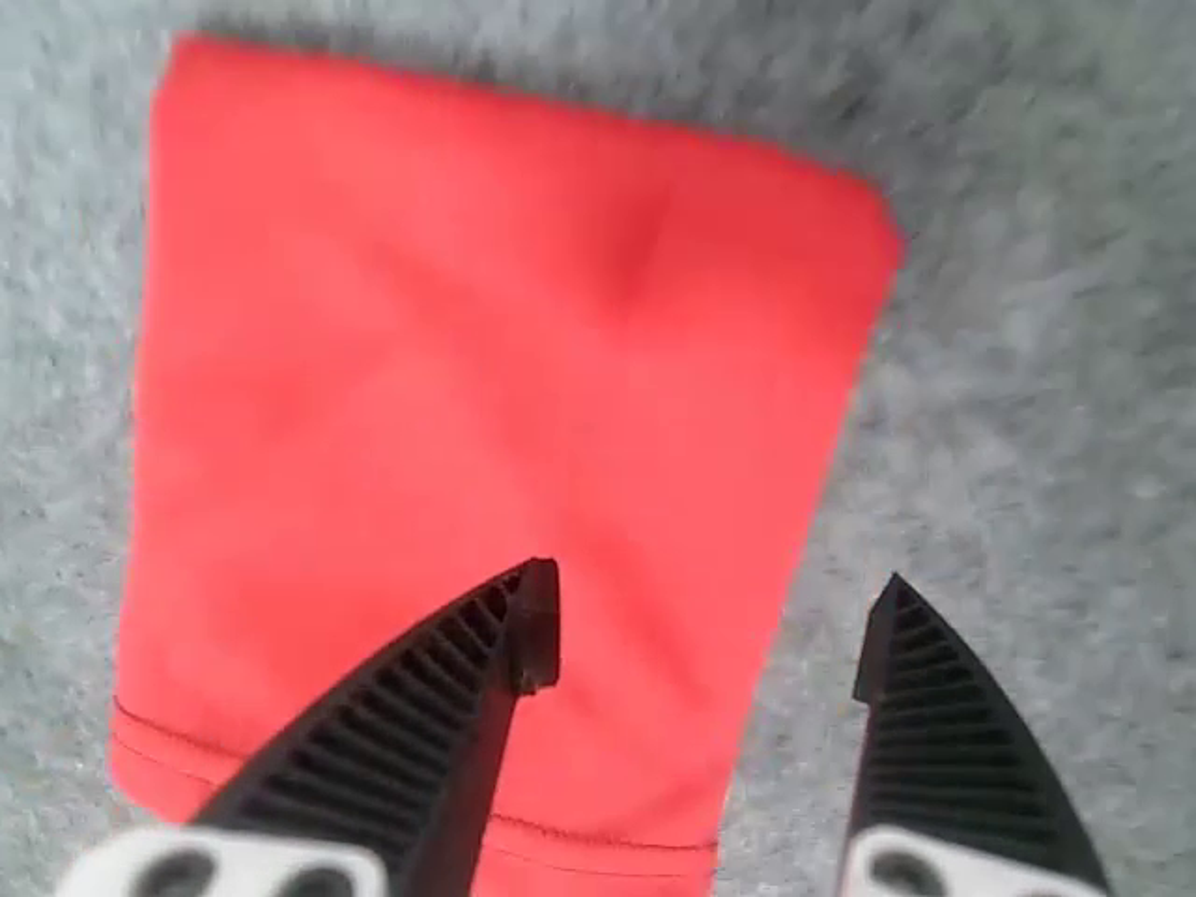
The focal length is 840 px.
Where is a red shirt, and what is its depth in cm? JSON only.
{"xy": [468, 374], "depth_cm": 19.2}
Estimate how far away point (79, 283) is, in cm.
20.3
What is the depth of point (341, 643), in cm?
21.5
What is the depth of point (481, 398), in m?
0.193
